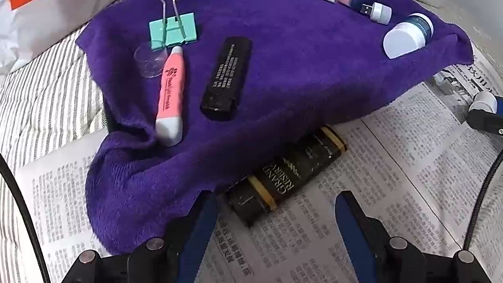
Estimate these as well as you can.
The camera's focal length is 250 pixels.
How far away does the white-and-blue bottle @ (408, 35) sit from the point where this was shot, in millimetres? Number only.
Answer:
181
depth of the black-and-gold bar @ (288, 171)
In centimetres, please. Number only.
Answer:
13.3
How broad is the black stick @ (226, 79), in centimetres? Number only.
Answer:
2.3
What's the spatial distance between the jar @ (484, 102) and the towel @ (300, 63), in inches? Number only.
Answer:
7.0
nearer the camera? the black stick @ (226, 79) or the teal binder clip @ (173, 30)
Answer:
black stick
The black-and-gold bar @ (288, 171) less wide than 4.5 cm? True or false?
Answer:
True
